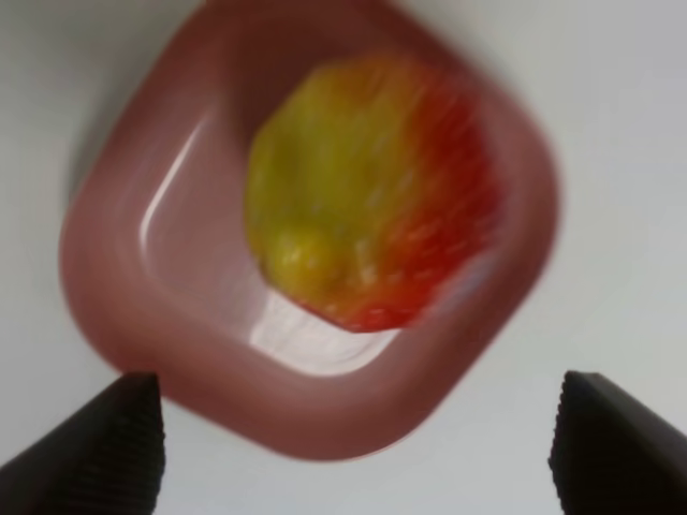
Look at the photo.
Straight-line distance, the bowl near [160, 310] to pixel [137, 294]: nine millimetres.
From the camera's viewpoint, the farther of pixel [194, 157] and pixel [312, 438] is pixel [312, 438].
The vector from pixel [453, 33] to pixel [113, 423] has a length of one hundred forty-two millimetres.
Comparing how far pixel [544, 396] and pixel [453, 33] are from the camera, the farther is pixel [544, 396].
Between the bowl near [160, 310] and pixel [113, 423], the one that lies farther from the camera is the bowl near [160, 310].
The photo places pixel [461, 383] at a depth of two hundred thirty-one millimetres.
Pixel [312, 438] lies at a distance from pixel [544, 396] of about eighty-four millimetres.
In camera coordinates, pixel [137, 294] has a depth of two hundred four millimetres.
